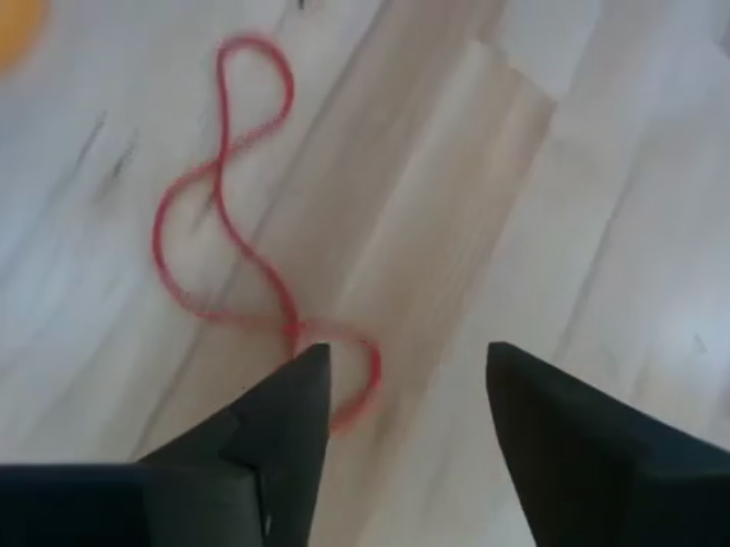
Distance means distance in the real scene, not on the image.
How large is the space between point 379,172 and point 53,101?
0.097 metres

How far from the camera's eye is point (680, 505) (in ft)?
0.164

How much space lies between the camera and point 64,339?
0.135m

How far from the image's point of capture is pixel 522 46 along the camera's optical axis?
0.190 m

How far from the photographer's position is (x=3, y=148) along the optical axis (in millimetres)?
132

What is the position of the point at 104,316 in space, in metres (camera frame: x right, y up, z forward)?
(-0.073, -0.012, 0.139)

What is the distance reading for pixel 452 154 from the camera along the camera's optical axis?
178mm

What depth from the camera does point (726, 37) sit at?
9.03 inches

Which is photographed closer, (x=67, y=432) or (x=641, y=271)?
(x=67, y=432)

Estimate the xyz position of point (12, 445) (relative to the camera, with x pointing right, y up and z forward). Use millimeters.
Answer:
(-94, -46, 130)

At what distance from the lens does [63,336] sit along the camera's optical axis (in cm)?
13.5

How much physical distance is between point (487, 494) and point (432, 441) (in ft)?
0.102

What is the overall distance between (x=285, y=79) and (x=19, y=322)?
10.5cm

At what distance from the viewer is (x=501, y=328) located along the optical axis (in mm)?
182

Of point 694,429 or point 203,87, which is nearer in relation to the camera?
point 203,87

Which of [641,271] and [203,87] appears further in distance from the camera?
[641,271]

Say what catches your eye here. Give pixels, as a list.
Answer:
- red band [271, 277]

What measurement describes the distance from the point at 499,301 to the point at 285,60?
11.2 cm
